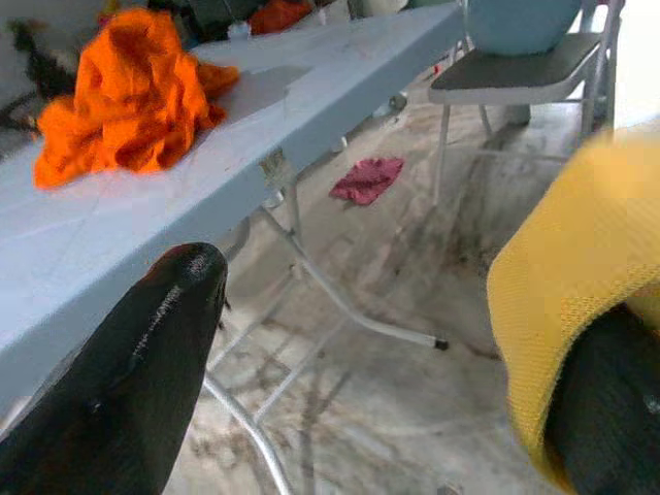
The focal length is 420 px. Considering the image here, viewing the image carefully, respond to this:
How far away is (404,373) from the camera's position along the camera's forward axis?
976 mm

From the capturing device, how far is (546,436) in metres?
0.075

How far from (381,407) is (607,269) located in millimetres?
950

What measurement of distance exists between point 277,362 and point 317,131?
831 mm

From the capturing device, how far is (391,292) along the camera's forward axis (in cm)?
117.3

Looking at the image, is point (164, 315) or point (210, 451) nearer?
point (164, 315)

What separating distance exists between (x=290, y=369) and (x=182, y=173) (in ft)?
2.569

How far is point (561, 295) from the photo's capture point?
72mm

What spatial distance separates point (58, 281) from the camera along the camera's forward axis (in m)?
0.344

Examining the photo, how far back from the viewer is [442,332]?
101.8cm

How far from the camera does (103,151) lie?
505mm

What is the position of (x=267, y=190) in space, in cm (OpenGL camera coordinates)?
(-6.3, 5.3, -40.5)

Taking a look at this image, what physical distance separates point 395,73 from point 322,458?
78.8 cm

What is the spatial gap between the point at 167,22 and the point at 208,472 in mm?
928

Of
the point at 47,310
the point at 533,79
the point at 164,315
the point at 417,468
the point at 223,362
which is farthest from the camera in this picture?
the point at 223,362

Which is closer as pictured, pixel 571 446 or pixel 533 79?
pixel 571 446

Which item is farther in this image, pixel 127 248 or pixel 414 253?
pixel 414 253

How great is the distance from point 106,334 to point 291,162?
0.366 metres

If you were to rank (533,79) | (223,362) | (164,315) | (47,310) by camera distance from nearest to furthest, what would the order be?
(164,315) < (47,310) < (533,79) < (223,362)

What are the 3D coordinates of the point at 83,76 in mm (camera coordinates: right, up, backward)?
(-287, 193, -480)

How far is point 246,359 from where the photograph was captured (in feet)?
3.864

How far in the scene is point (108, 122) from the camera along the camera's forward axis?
47.7 centimetres

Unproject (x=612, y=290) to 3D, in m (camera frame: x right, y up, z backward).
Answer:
(0.042, -0.007, -0.063)
